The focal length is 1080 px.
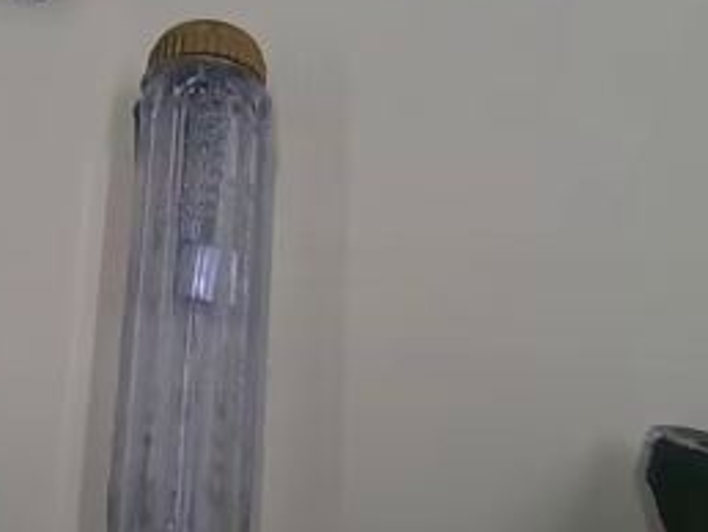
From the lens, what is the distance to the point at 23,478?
0.098 meters

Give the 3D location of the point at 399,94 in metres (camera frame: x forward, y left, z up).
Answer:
(0.123, -0.005, 0.019)

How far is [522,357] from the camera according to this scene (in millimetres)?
111

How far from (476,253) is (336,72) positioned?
2.6 centimetres

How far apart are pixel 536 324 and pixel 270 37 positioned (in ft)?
0.143

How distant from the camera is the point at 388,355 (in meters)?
0.109

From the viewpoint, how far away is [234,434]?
0.098 meters

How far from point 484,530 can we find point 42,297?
0.160ft

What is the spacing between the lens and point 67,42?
0.120 metres

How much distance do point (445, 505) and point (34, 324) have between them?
44mm

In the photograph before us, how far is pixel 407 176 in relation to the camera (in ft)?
0.389

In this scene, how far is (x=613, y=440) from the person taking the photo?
0.109 m

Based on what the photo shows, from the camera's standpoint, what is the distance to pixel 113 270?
0.109 m

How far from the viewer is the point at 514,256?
116mm

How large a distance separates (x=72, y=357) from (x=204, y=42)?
3.5 cm

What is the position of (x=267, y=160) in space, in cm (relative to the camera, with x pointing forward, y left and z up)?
(11.3, 0.9, 1.1)

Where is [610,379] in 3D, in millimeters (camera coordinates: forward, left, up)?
(112, -25, -12)

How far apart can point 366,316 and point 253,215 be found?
0.050 feet
